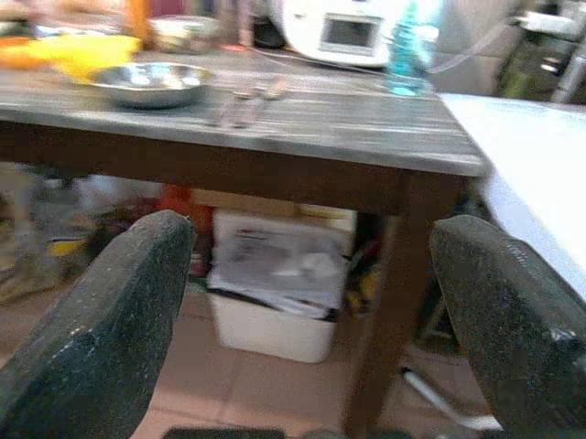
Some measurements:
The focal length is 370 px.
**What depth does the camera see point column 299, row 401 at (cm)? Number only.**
89.4

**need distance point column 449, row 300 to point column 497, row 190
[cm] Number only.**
33.9

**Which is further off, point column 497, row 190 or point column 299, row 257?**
point column 299, row 257

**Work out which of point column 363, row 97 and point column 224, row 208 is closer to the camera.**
point column 363, row 97

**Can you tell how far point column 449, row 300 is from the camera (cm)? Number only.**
9.4

